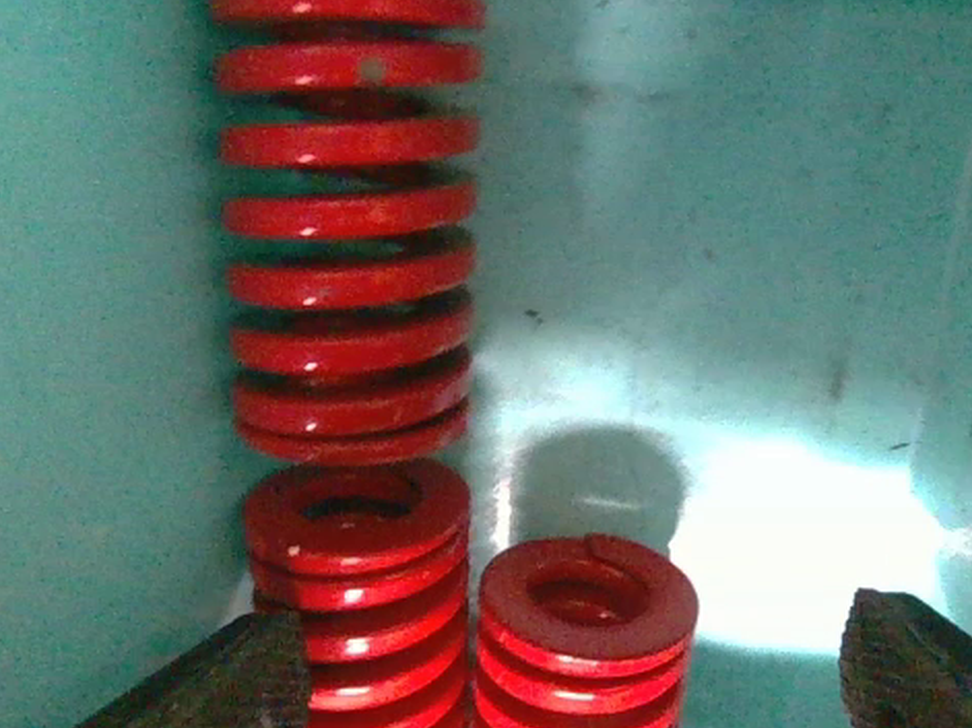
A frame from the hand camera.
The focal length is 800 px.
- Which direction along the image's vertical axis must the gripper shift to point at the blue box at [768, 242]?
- Up
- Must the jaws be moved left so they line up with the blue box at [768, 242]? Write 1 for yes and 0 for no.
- 0
